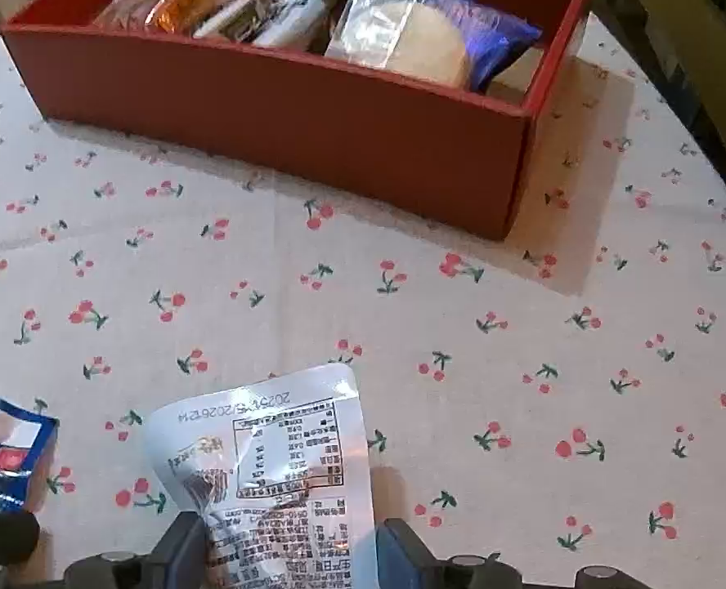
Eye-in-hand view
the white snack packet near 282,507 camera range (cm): 14
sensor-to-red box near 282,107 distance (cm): 25
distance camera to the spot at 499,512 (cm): 19
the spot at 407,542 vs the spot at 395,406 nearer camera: spot at 407,542
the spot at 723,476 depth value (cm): 19
